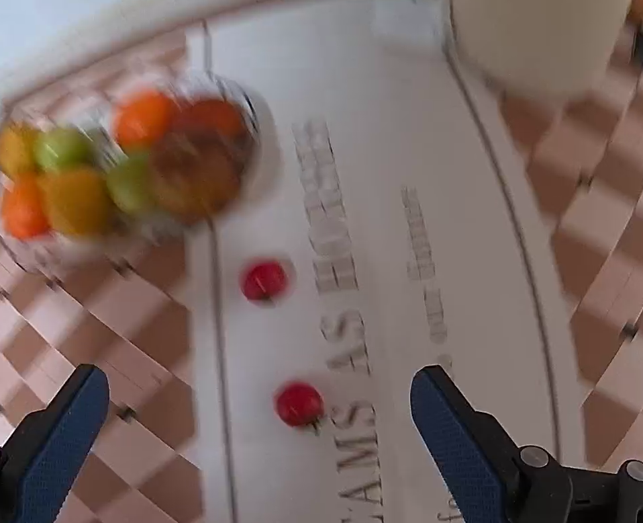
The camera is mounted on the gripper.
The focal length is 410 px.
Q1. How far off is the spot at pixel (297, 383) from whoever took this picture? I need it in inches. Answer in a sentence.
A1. Relative to the camera, the spot at pixel (297, 383) sits at a depth of 10.7 inches.

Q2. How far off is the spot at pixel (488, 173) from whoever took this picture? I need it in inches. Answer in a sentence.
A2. Relative to the camera, the spot at pixel (488, 173) sits at a depth of 11.7 inches.

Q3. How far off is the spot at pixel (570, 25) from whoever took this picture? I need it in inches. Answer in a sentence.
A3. Relative to the camera, the spot at pixel (570, 25) sits at a depth of 8.8 inches.

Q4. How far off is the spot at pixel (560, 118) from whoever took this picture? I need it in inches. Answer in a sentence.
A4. Relative to the camera, the spot at pixel (560, 118) sits at a depth of 11.9 inches.

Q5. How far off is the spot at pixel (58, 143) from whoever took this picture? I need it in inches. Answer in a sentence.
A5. Relative to the camera, the spot at pixel (58, 143) sits at a depth of 11.8 inches.

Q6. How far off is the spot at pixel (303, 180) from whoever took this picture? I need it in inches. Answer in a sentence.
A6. Relative to the camera, the spot at pixel (303, 180) sits at a depth of 12.6 inches.

